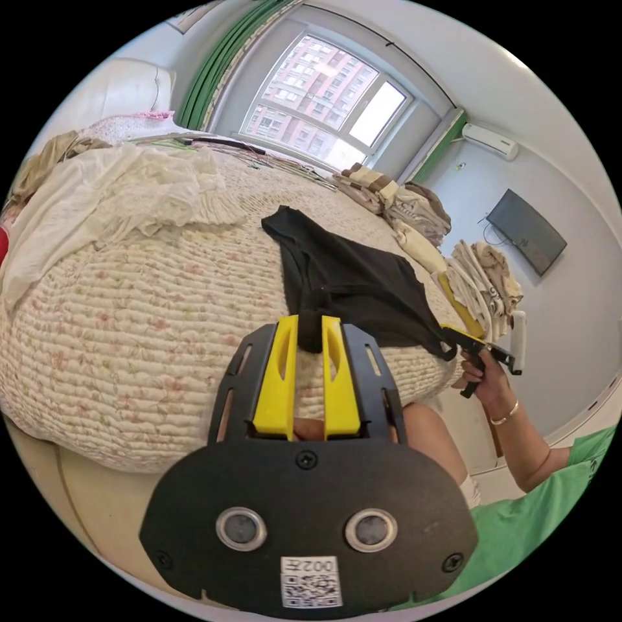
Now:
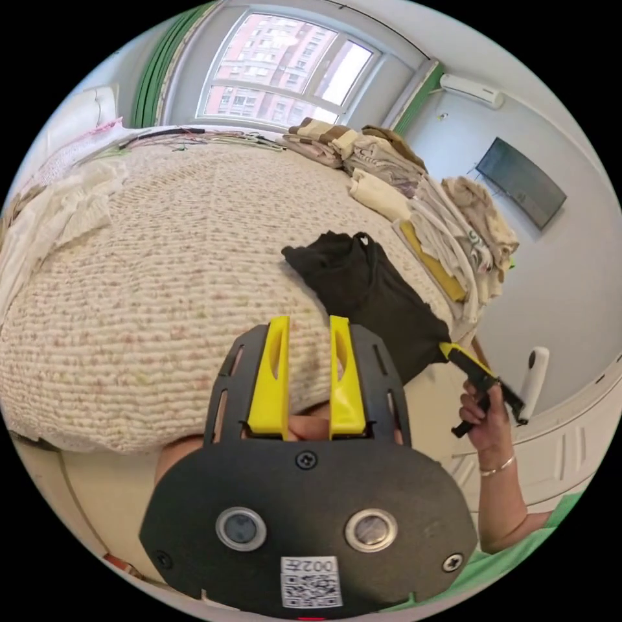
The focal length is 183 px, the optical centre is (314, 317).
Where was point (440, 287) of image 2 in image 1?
[467, 327]
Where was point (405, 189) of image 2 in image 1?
[433, 241]
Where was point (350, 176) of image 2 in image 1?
[390, 225]
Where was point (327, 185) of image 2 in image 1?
[382, 234]
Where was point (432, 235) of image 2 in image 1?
[462, 287]
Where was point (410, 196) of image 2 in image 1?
[436, 247]
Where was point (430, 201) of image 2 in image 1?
[463, 261]
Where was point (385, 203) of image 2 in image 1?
[425, 257]
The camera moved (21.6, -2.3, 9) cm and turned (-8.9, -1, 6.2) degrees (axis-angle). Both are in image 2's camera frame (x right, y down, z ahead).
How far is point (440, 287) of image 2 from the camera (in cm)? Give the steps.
In image 1: (467, 327)
Lens distortion: too large to triangulate
Estimated depth ≈ 43.1 cm
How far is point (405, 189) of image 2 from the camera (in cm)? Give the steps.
In image 1: (433, 241)
Lens distortion: too large to triangulate
Estimated depth ≈ 75.4 cm
